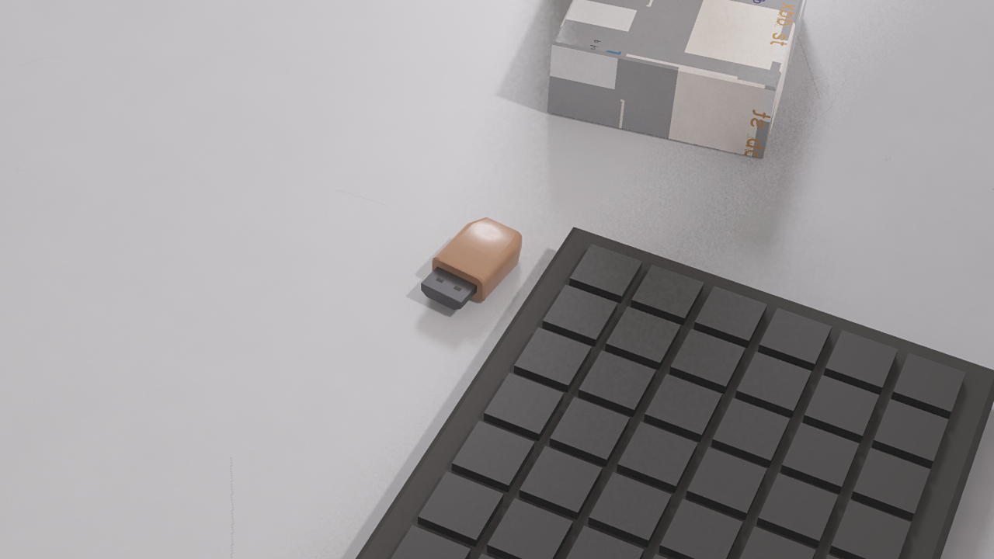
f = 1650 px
Operator: Of point 762,2 and point 778,433, which one is farther from the camera?
Robot: point 762,2
Operator: Which one is more in the foreground, point 769,36 or point 349,456?
Robot: point 349,456
Operator: Compute the norm of the vector from the plug at 473,263 to point 238,13. In m, please.
Robot: 0.160
Operator: From this vantage point, how far off is the plug at 473,263? In m, please.
Robot: 0.485
Operator: Camera-to-point 625,3 range? In m, please.
Robot: 0.549
Operator: Compute the depth of point 238,13 in camera coordinates. In m, please.
Robot: 0.586
Operator: Are the camera and point 756,79 separated by more than 1.3 m? Return a boolean.
Robot: false
